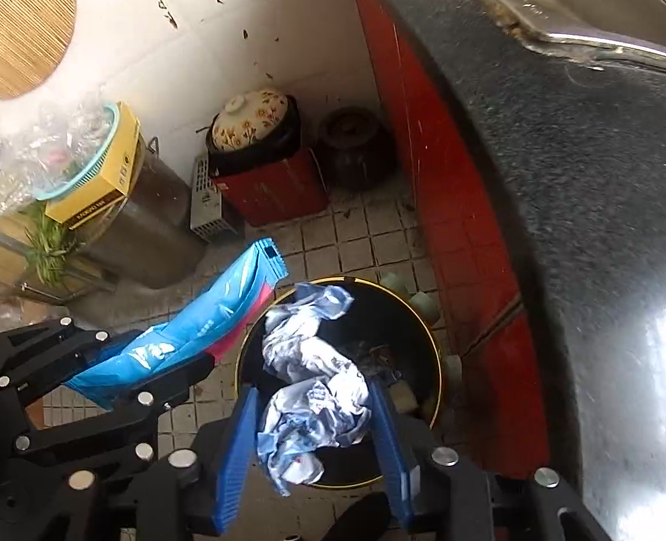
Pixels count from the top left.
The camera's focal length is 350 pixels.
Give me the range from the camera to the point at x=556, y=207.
approximately 11.4 centimeters
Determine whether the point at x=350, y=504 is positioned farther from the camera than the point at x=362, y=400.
yes
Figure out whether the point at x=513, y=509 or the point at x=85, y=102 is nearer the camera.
the point at x=513, y=509
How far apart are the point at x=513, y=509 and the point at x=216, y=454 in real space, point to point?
approximately 7.6 centimeters
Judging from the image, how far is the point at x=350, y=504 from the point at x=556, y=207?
approximately 88.9 centimeters
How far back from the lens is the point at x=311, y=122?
approximately 103.0 centimeters
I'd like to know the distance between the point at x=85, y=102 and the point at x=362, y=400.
approximately 99.2 centimeters
